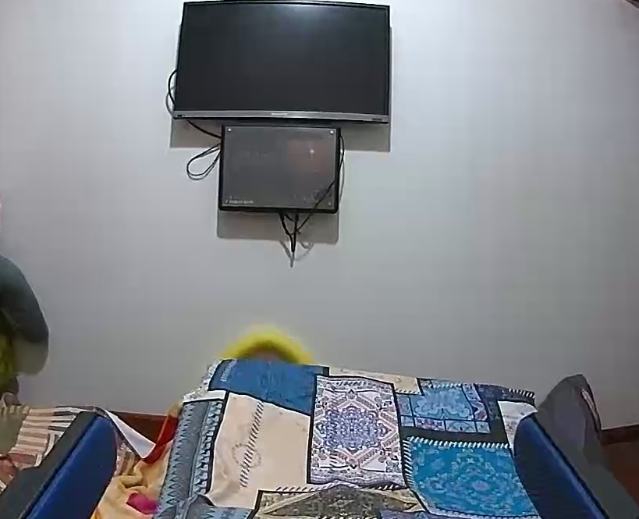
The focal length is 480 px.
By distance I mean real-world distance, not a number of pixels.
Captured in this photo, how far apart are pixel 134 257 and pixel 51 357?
1.745 ft

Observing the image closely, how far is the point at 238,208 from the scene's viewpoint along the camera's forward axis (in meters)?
1.544

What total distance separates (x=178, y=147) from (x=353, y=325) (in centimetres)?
86.4

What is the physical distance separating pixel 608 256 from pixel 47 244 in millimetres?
2162

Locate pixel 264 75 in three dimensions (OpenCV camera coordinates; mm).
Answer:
(-180, -606, 1492)

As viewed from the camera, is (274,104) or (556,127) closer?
(274,104)

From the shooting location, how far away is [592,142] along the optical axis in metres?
1.632

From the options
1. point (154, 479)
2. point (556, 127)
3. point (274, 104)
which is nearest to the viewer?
point (154, 479)

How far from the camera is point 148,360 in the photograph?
5.338 ft

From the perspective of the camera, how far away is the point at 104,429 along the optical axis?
0.109m

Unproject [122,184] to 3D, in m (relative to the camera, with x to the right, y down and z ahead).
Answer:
(-0.685, -0.267, 1.567)

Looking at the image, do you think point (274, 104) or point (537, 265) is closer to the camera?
point (274, 104)

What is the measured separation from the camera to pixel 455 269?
1.653 meters

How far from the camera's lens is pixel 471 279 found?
1.659m

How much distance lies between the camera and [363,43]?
58.93 inches

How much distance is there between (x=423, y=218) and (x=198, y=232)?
2.527 feet

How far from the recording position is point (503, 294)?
1.671 meters

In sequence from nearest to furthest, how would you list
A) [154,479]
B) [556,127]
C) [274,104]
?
[154,479] → [274,104] → [556,127]

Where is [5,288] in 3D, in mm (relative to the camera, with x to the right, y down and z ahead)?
(-1064, 87, 1378)

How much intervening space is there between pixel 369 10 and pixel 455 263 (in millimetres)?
934

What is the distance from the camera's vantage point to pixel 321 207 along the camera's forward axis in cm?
154.5

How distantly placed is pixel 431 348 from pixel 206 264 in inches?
33.48

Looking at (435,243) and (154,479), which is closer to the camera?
(154,479)
